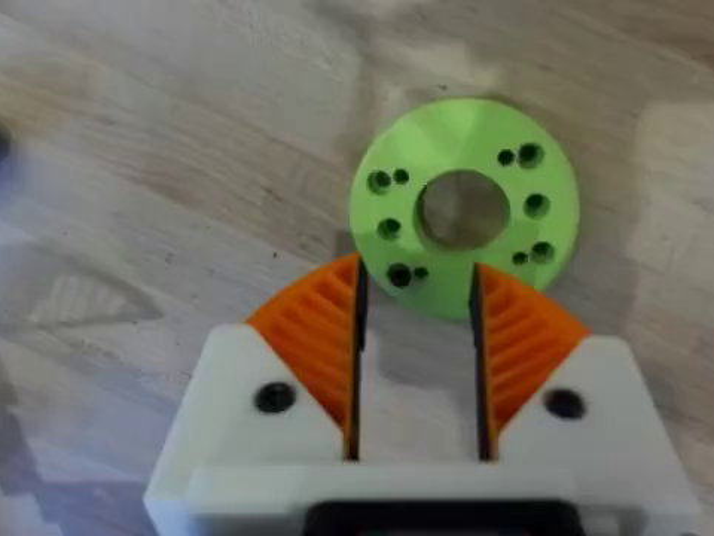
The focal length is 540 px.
[INFO] the point at x=441, y=407 / the lime-green disc at x=464, y=134 distance (cm): 13.0
[INFO] the point at x=631, y=241 → the point at x=94, y=353 length (cm): 26.1
[INFO] the lime-green disc at x=464, y=134 depth (cm): 20.2
[INFO] d_depth(the point at x=182, y=367, the point at x=444, y=307) (cm): 5.6
[INFO] direct distance the point at x=577, y=297–the point at x=256, y=268 (cm): 14.5
